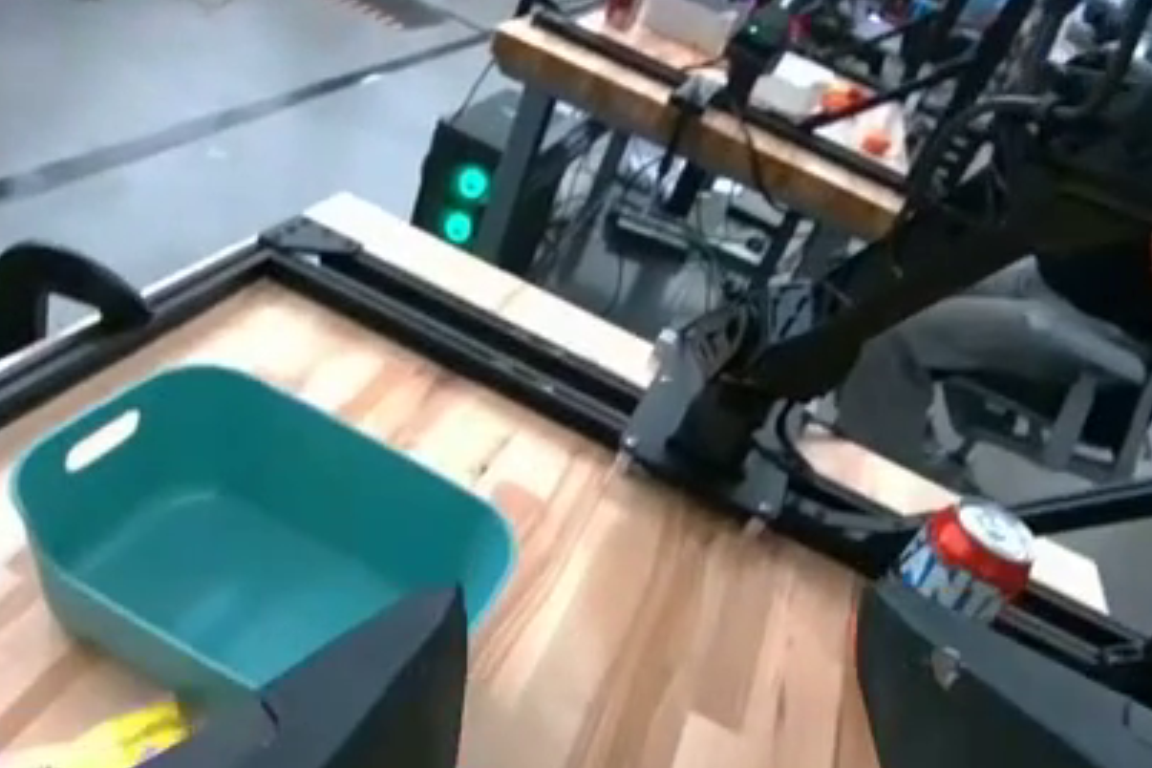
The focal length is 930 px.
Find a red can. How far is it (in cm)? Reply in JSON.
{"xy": [967, 560], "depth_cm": 53.5}
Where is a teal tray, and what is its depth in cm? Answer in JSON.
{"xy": [233, 528], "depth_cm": 50.4}
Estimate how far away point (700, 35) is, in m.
1.948
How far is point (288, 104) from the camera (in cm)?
325.9
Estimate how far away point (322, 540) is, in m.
0.513
